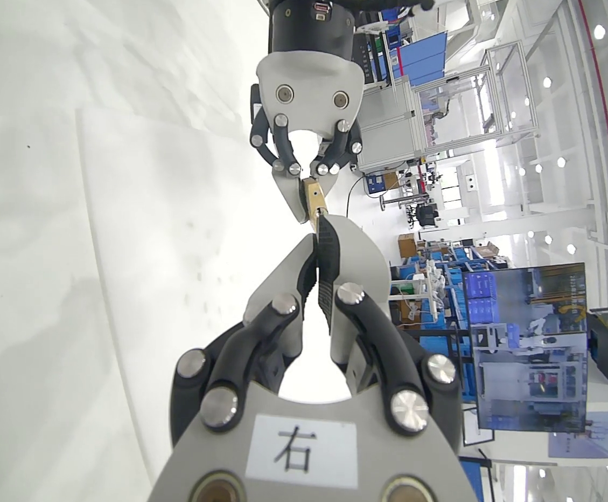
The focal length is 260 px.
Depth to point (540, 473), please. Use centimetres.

391.4 cm

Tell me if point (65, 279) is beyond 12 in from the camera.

No

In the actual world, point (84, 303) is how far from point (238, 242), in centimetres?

15.1 cm

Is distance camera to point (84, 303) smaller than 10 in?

Yes

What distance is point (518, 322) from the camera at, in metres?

1.748 m

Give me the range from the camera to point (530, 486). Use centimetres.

396.2 cm

